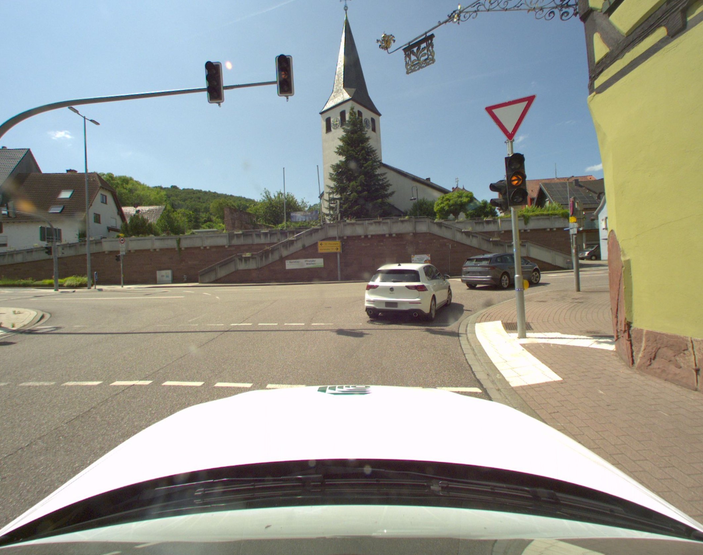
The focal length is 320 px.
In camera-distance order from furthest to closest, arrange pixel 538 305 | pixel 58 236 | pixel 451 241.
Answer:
pixel 451 241 > pixel 58 236 > pixel 538 305

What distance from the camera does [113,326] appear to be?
320 inches

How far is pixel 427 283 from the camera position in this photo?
8149 millimetres

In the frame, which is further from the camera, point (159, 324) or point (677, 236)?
point (159, 324)

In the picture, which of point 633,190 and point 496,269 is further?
point 496,269

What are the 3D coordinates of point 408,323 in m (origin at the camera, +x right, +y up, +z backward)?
(1.37, -1.09, -7.94)

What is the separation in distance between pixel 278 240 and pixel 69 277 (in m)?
21.2

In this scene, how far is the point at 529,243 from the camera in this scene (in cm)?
2961

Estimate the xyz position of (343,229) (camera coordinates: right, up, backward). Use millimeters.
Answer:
(-803, 4283, -28918)

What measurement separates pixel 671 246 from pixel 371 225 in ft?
84.8

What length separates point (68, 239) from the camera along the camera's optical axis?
3544 centimetres

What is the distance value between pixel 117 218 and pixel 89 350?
46.8m

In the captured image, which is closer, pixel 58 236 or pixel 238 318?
pixel 238 318

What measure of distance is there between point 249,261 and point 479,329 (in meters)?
25.6

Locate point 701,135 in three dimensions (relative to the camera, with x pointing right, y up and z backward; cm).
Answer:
(328, 132, -310)

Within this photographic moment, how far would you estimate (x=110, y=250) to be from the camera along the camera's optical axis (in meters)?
31.1

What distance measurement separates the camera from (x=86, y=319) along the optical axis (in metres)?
9.70

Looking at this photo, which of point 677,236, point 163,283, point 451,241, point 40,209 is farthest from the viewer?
point 40,209

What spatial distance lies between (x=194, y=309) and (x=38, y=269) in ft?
108

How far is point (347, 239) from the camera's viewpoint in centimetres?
2961

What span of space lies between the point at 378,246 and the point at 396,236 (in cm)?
191

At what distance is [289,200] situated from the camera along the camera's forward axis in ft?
157

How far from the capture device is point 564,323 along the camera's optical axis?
6882 mm
